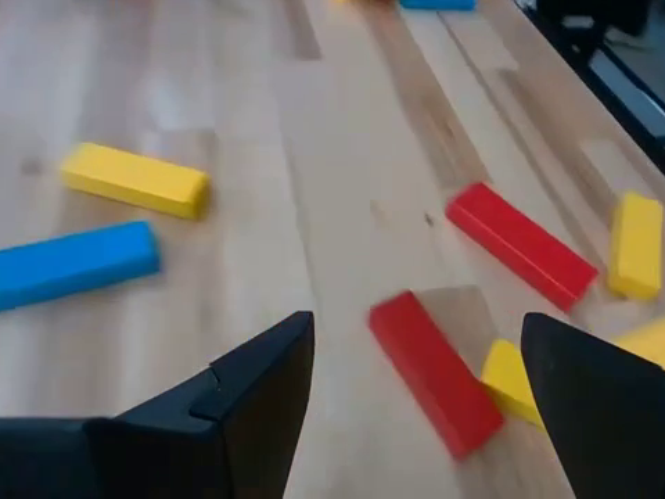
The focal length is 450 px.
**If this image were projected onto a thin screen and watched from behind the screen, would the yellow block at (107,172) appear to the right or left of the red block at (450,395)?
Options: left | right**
right

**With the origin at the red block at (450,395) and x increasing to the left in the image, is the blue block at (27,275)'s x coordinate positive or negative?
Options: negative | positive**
positive

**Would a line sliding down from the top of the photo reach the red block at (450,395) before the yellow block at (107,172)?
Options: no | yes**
no

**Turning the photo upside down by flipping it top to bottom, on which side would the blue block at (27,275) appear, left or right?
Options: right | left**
left

